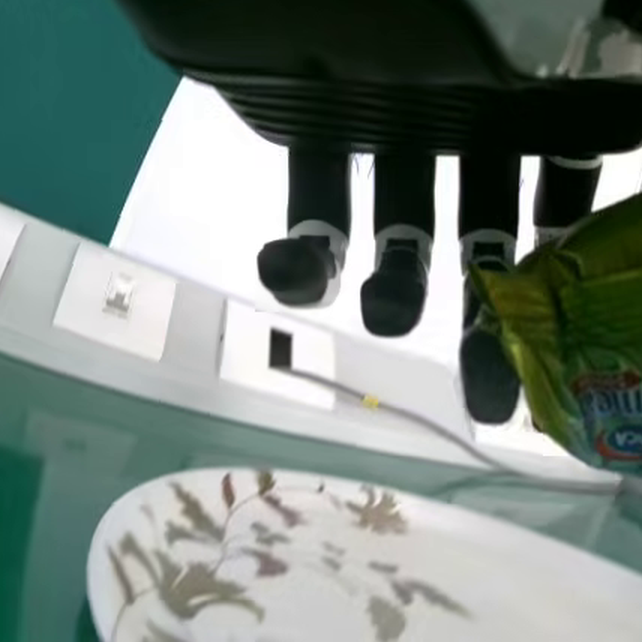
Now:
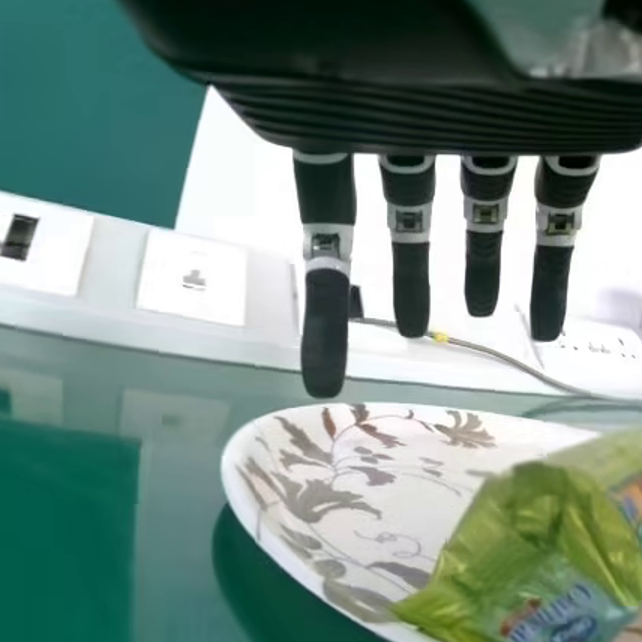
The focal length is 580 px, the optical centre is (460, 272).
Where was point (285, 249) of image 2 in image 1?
[221, 284]
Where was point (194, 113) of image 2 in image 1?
[147, 127]
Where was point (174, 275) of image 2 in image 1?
[97, 296]
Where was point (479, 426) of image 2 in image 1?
[393, 508]
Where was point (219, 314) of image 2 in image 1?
[138, 344]
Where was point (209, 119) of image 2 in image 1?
[162, 135]
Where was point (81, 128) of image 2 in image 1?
[28, 124]
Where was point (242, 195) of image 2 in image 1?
[184, 221]
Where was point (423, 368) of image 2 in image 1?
[349, 429]
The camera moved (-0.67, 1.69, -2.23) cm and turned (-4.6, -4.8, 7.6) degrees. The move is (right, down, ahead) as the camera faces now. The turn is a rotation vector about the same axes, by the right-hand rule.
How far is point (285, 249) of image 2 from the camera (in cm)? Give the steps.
Same point in image 1: (221, 284)
Lens distortion: too large to triangulate
Depth by eye ≈ 51.1 cm
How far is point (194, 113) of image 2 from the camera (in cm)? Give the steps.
Same point in image 1: (147, 127)
Lens distortion: too large to triangulate
Depth by eye ≈ 46.3 cm
